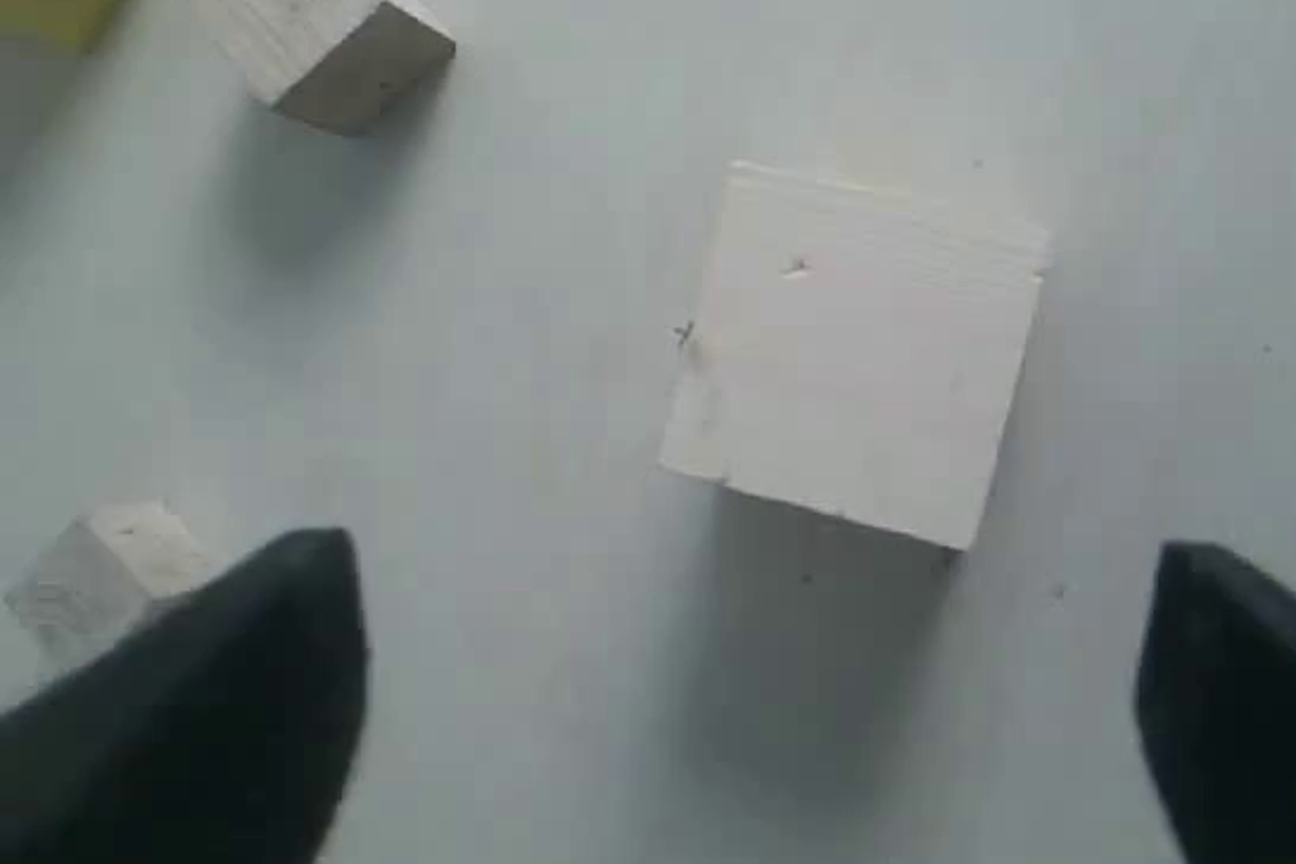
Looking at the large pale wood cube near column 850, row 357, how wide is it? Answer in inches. about 3.1 inches
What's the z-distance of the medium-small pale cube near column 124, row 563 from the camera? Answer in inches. about 14.3 inches
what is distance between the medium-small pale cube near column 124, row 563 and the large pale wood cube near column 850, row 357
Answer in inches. about 9.5 inches
